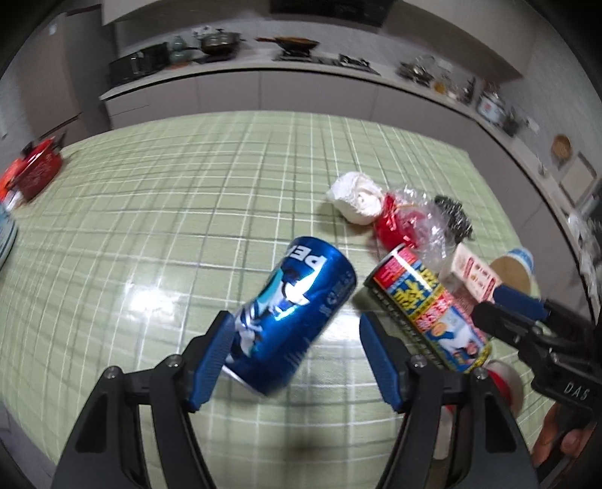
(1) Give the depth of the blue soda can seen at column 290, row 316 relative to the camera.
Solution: approx. 13 cm
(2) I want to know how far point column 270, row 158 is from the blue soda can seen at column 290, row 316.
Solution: approx. 26 cm
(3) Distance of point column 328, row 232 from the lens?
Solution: approx. 24 cm
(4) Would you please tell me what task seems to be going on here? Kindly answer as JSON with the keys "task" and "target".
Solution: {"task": "apparently picking up or sorting items on a table with a gripper", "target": "probably the blue can between the gripper's fingers"}
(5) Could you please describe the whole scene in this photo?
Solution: The photo shows a kitchen with a table covered in a pale green checked cloth, and a gripper with blue-tipped fingers reaching in from the bottom. On the table are a shiny blue can, a colourful patterned can, and a small cluster of crumpled wrappers and other packaging. Behind the table, a curved-looking counter holds pans, a stove and various kitchen items.
